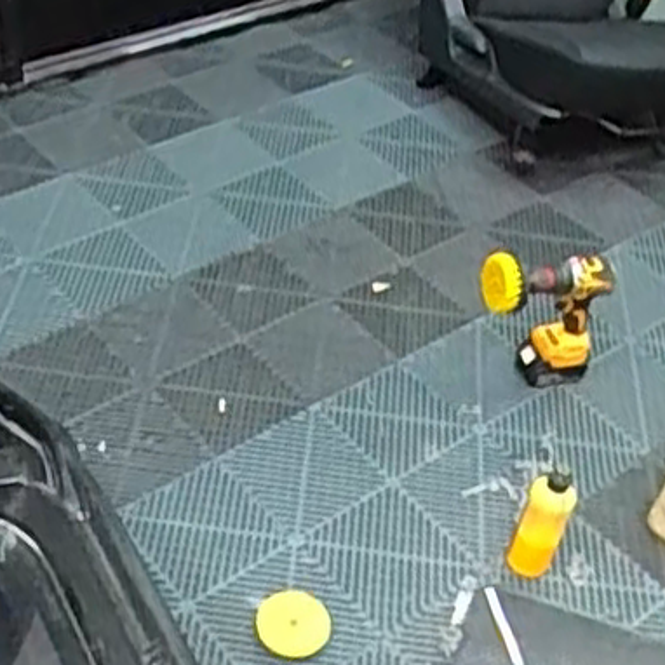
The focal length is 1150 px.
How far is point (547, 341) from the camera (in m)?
1.831
